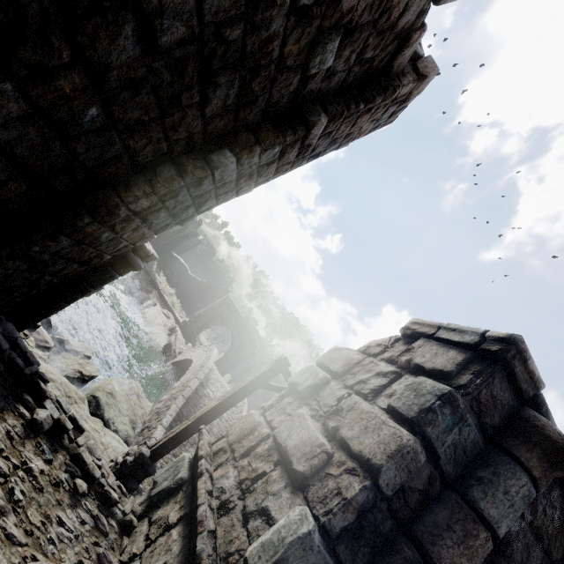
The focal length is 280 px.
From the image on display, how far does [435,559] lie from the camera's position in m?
2.41

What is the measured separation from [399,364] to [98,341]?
662 inches

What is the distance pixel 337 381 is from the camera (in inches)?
169

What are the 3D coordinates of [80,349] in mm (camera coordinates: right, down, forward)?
(-7788, 2607, 10906)

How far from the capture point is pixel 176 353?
78.4 ft

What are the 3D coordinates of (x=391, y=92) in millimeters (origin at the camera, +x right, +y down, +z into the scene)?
(1655, -2851, 4254)

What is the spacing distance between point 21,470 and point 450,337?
16.5ft

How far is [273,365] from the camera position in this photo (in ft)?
22.2

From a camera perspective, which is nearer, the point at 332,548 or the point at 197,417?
the point at 332,548

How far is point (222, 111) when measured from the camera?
119 inches

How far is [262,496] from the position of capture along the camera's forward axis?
9.99 feet

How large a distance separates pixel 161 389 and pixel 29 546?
761 inches

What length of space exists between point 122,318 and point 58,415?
20.4 meters

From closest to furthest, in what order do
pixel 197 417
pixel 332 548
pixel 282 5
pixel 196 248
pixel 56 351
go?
pixel 282 5, pixel 332 548, pixel 197 417, pixel 56 351, pixel 196 248

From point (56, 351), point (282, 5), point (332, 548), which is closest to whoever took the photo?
point (282, 5)

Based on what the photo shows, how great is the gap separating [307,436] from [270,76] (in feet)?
13.3

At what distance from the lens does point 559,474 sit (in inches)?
109

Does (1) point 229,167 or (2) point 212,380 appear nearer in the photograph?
(1) point 229,167

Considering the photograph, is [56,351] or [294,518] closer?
[294,518]

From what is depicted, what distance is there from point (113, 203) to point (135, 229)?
2.36ft

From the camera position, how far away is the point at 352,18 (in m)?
2.81

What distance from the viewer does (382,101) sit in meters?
4.35

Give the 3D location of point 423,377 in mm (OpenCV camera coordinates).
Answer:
(1659, 1122, 3309)
